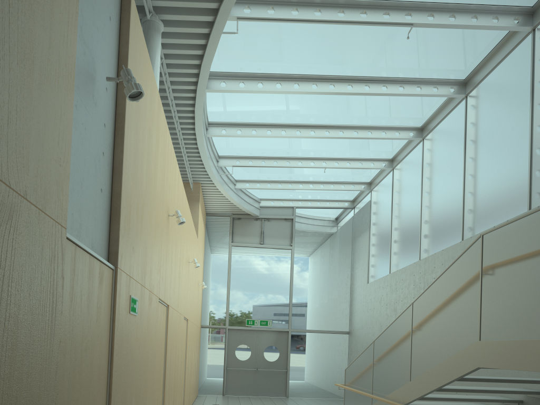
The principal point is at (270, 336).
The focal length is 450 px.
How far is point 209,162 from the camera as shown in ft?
31.4

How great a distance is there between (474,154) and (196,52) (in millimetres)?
4638

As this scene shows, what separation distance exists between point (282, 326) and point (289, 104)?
7.11 m

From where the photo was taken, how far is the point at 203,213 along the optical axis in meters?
12.6

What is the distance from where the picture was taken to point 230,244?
46.1 feet

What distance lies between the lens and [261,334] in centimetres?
1415

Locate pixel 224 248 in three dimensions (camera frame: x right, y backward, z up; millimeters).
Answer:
(-1432, -14063, 2778)

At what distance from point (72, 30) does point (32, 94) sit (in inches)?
25.7

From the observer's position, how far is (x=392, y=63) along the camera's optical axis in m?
7.06

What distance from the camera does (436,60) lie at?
7.04 m

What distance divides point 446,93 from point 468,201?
1.95 m

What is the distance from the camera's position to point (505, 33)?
253 inches

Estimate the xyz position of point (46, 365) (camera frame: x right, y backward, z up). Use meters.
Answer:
(-1.01, -2.03, -0.13)

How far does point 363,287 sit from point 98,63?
10883 mm

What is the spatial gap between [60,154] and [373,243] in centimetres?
1116

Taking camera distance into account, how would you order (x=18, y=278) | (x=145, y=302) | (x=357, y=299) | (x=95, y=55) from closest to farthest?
1. (x=18, y=278)
2. (x=95, y=55)
3. (x=145, y=302)
4. (x=357, y=299)

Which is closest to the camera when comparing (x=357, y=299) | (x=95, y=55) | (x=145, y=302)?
(x=95, y=55)

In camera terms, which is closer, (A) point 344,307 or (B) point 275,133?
(B) point 275,133

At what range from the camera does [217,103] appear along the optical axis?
8.16 metres

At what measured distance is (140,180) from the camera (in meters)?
3.90

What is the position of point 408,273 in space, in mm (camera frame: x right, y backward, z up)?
(3030, -9770, 1366)

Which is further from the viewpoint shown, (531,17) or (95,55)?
(531,17)

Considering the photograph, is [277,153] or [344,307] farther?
[344,307]
